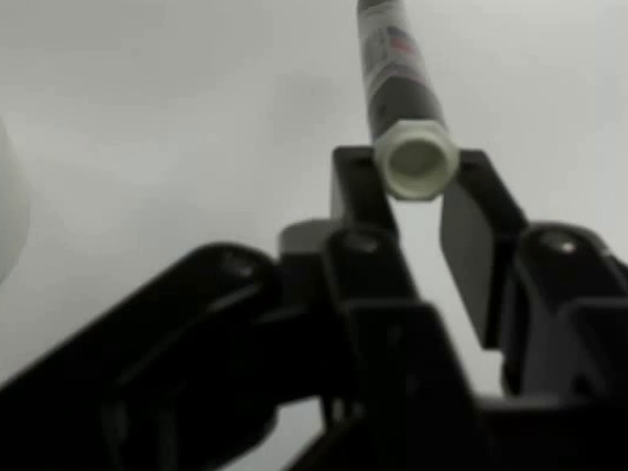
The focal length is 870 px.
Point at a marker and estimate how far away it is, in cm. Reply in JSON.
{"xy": [410, 135], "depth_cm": 16.1}
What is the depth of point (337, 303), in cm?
10.9
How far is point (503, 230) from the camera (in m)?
0.136
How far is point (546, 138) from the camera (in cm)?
36.5
